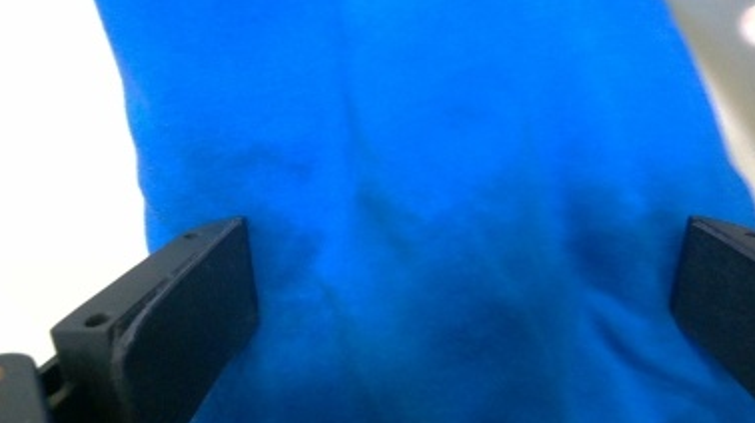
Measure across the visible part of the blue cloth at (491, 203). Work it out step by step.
Physical span ≈ 12.6 cm
Edge pixels: (146, 203), (752, 203)
Apparent span = 752 − 146 = 606 px
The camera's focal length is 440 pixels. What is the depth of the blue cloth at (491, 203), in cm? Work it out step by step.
Depth = focal length × physical span / apparent span = 440 × 12.6 / 606 = 9.1 cm
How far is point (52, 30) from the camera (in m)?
0.105
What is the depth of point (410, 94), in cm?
8.9
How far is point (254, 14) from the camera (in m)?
0.089
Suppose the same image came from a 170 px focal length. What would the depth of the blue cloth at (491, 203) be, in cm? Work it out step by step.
Depth = focal length × physical span / apparent span = 170 × 12.6 / 606 = 3.5 cm
